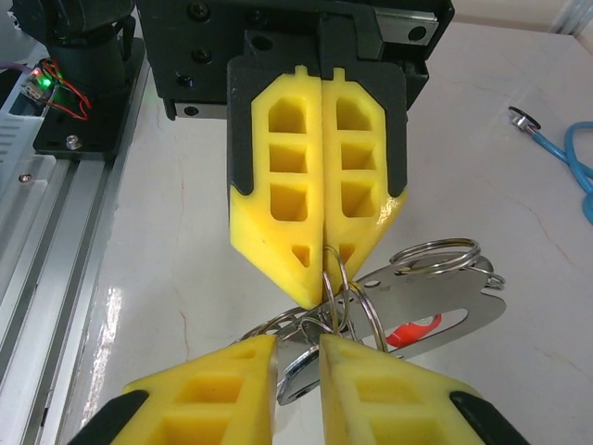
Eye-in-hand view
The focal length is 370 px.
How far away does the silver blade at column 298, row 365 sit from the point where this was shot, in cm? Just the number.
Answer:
12
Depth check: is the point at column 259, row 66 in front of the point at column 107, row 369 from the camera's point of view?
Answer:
yes
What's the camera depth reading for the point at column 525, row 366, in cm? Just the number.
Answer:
28
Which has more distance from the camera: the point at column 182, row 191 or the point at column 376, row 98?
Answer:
point at column 182, row 191
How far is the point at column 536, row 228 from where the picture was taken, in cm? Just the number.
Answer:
36
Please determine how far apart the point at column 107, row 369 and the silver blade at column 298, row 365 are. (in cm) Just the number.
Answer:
18
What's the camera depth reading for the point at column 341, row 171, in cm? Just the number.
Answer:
10
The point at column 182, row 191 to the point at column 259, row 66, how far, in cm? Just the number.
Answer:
24
